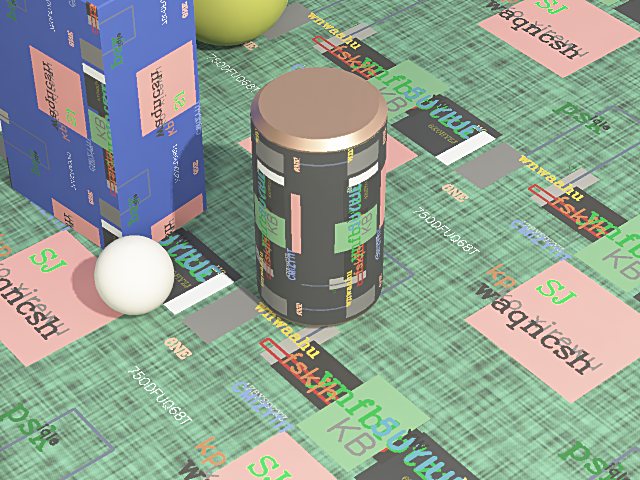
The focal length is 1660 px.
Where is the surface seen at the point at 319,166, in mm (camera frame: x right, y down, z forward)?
(0, -35, 777)

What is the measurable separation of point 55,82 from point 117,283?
108 millimetres

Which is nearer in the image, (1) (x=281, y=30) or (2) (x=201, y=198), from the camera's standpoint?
(2) (x=201, y=198)

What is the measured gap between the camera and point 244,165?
952mm

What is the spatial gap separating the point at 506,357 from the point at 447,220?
0.109 m

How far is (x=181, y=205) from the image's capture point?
902 mm

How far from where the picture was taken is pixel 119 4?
0.791 m

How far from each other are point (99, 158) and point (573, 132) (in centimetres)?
29.1

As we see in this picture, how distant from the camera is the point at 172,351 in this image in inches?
33.06

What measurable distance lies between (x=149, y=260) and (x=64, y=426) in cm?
9.5

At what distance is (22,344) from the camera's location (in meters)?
0.844

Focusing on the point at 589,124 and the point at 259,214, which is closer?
the point at 259,214

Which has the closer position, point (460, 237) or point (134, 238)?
point (134, 238)

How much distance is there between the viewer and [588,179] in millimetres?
941

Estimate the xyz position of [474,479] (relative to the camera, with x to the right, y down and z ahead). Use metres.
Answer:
(0.072, 0.112, 0.776)

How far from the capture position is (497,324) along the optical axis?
2.800 feet

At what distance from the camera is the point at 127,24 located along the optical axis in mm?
802
